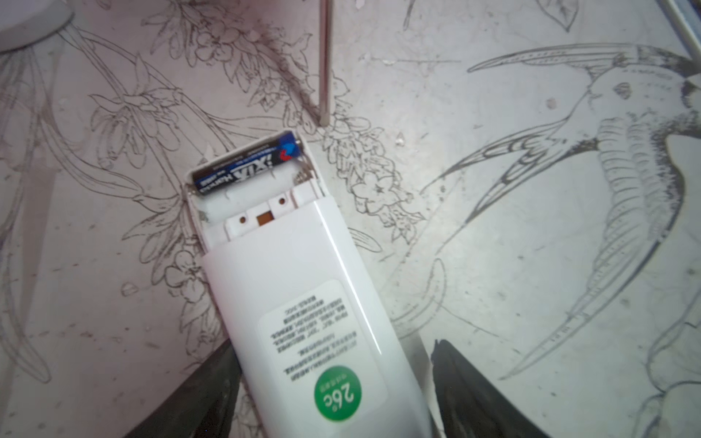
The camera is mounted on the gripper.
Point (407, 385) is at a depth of 8.5 cm.
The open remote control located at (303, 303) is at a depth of 8.5 cm.
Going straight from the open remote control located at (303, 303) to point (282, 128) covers 7.3 cm.
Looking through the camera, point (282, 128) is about 11.4 cm away.
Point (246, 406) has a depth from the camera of 9.8 cm.
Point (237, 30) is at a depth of 12.0 cm.
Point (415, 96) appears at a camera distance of 11.8 cm.
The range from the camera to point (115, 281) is 10.3 cm.
